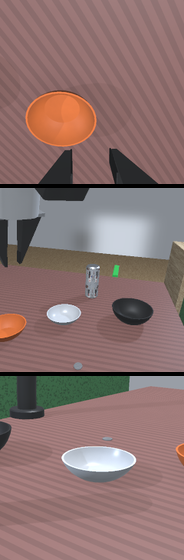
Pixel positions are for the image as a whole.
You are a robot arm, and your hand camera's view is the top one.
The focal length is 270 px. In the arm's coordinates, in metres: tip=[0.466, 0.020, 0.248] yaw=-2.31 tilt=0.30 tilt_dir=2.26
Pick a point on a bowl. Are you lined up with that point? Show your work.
Bowl: pixel (61, 118)
Where the gripper would land: (84, 10)
Offset right in the image ≈ -0.040 m
Offset up in the image ≈ -0.184 m
Image right, in the arm's axes = (cos(yaw), sin(yaw)) = (cos(-2.31), sin(-2.31)) = (-0.674, -0.739)
Image up, in the arm's axes = (-sin(yaw), cos(yaw)) = (0.739, -0.674)
Move = offset right × image right + offset up × image up = -0.040 × (-0.674, -0.739) + (-0.184) × (0.739, -0.674) = (-0.109, 0.154) m
Target = tip + move = (0.466, 0.020) + (-0.109, 0.154) = (0.357, 0.174) m
Distance to move = √((-0.109)² + 0.154²) = 0.189 m
Lined up (within 0.02 m)? 0.189 ≥ 0.02, so no
